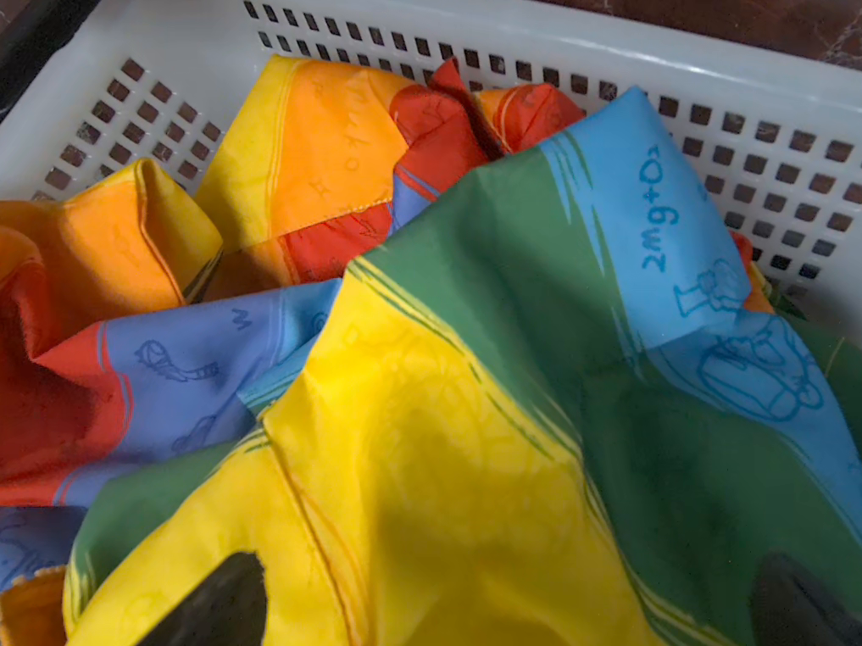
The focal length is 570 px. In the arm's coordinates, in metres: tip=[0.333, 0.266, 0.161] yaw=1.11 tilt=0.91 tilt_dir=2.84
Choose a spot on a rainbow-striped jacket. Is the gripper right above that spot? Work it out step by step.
Rainbow-striped jacket: at (413, 444)
Going straight down, the gripper lands at: (518, 573)
Gap right in the image ≈ -0.021 m
Gap up in the image ≈ 0.021 m
Image right, in the arm's axes = (cos(yaw), sin(yaw)) = (cos(1.11), sin(1.11)) = (0.445, 0.896)
Image up, in the arm's axes = (-sin(yaw), cos(yaw)) = (-0.896, 0.445)
Move = gap right × image right + gap up × image up = -0.021 × (0.445, 0.896) + 0.021 × (-0.896, 0.445) = (-0.028, -0.009) m
Goal = tip + move = (0.333, 0.266) + (-0.028, -0.009) = (0.305, 0.257) m
Length of the move = √((-0.028)² + (-0.009)²) = 0.029 m
Lined up (within 0.02 m)? 0.029 ≥ 0.02, so no
